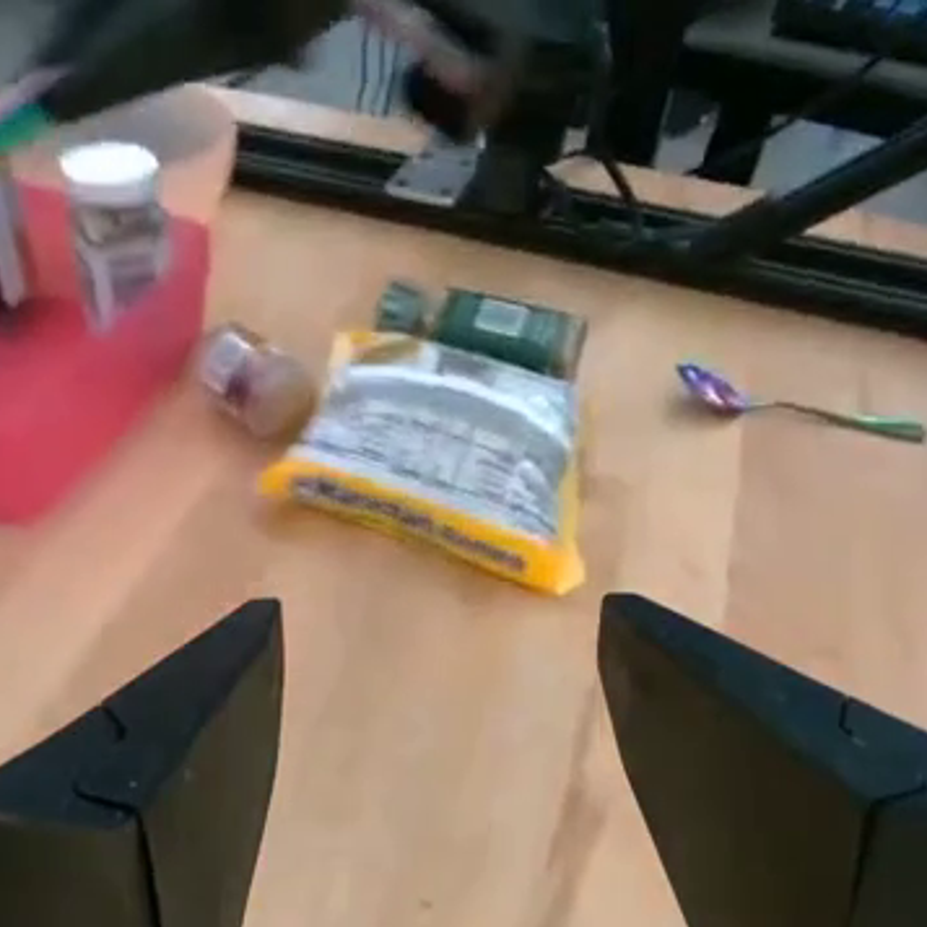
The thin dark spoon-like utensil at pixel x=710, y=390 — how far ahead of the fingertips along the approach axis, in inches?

13.5 in more.

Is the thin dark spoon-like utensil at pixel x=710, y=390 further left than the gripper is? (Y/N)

N

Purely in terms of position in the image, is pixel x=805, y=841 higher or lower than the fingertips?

In the image, pixel x=805, y=841 appears lower than the fingertips.

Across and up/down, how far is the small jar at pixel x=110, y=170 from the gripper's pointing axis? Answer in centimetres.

The in-plane displacement from the gripper axis to the small jar at pixel x=110, y=170 amounts to 12.8 cm left and 5.6 cm up.

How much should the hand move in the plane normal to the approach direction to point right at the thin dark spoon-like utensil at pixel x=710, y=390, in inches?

The gripper should go 7.0 in right and 2.2 in down.

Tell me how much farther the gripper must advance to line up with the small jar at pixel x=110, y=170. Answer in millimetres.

Around 323 mm to go.

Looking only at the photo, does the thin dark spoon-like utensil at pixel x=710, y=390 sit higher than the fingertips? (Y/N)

Y.

